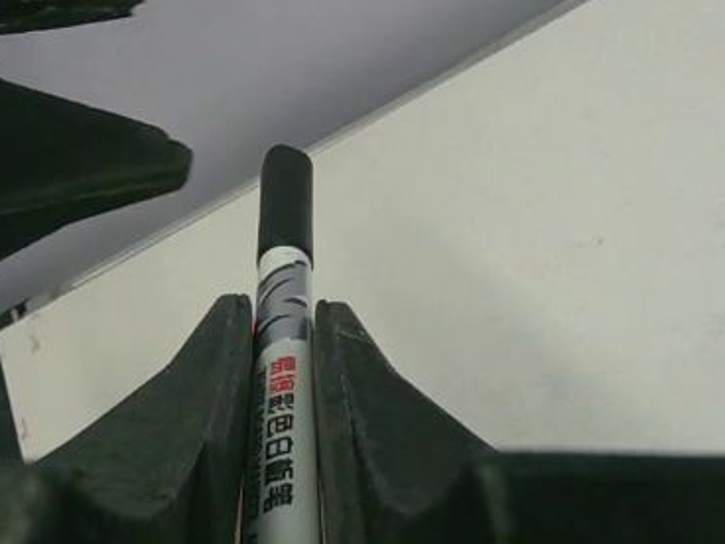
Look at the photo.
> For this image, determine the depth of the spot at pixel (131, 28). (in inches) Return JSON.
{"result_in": 22.5}
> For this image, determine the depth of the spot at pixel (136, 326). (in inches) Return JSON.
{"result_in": 23.7}
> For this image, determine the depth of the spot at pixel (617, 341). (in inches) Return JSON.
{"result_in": 20.1}
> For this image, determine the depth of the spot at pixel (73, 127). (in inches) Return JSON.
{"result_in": 7.5}
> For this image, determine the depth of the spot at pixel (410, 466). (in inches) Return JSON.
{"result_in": 3.1}
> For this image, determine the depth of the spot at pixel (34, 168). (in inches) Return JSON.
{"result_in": 7.1}
